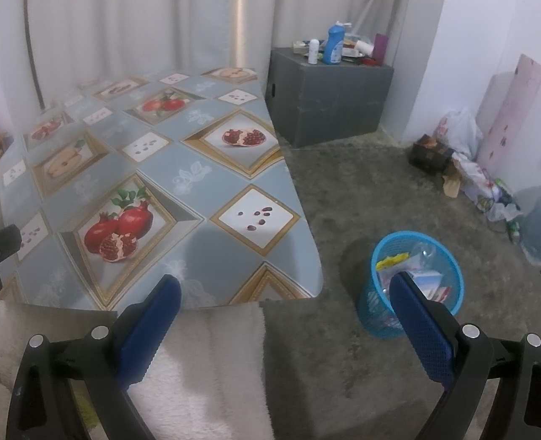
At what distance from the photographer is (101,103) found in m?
0.389

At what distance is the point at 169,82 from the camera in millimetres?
445

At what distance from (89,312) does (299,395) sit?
50.5cm

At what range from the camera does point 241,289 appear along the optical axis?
0.176m

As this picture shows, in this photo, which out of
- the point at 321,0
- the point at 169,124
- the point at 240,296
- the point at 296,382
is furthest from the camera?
the point at 321,0

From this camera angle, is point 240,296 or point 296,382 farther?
point 296,382

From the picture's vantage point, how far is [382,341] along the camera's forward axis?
22.32 inches

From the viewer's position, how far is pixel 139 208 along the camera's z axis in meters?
0.220

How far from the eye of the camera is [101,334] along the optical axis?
0.211 feet

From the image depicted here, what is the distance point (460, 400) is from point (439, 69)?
1.315 metres

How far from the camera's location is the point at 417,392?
0.462m

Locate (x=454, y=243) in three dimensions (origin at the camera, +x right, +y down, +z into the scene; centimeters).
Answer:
(67.1, 9.4, 78.4)

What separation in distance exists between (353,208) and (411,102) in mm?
656

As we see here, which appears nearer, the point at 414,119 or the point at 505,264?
the point at 505,264

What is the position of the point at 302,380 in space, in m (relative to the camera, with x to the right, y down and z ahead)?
(0.067, 0.366, 0.511)

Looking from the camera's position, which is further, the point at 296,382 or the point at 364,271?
the point at 364,271

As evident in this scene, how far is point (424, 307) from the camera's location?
0.252ft

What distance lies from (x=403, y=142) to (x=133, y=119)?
4.072ft

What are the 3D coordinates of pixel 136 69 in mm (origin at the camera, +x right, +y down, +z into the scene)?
(-646, -693, 957)

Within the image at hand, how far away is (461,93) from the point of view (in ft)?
3.117

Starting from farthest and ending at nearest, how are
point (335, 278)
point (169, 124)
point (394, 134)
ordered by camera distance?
point (394, 134) → point (335, 278) → point (169, 124)

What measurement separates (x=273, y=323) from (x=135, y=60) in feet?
4.005

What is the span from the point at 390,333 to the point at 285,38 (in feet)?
3.970
